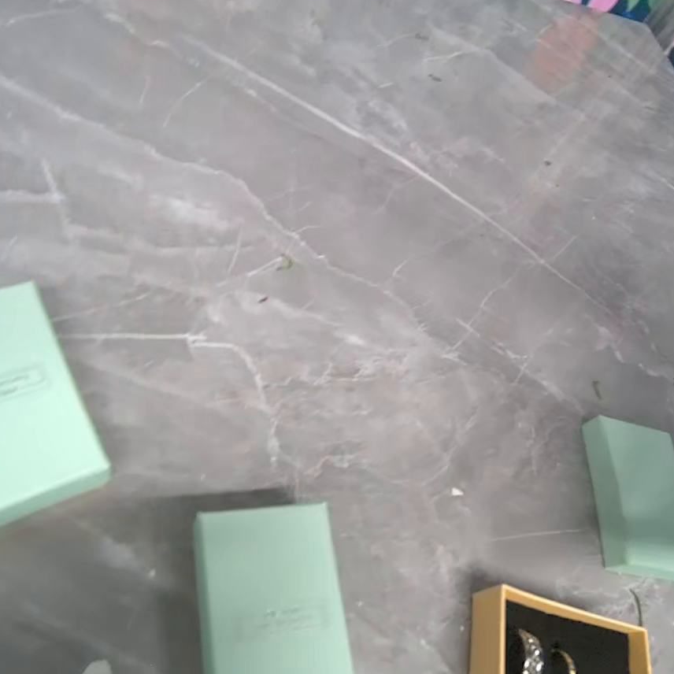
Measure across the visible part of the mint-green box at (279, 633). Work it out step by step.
Real size ≈ 5.1 cm
Edges: (201, 646), (347, 623)
Size in pixels = √((347 − 201)² + (646 − 623)²) = 148 px
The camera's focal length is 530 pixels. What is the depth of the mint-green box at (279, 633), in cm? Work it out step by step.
Depth = focal length × real size ÷ size in pixels = 530 × 5.1 ÷ 148 = 18.3 cm
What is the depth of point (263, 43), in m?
0.36
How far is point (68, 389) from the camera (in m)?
0.19
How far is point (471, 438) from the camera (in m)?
0.28
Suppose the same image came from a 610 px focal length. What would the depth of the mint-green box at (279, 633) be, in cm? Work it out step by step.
Depth = focal length × real size ÷ size in pixels = 610 × 5.1 ÷ 148 = 21.0 cm
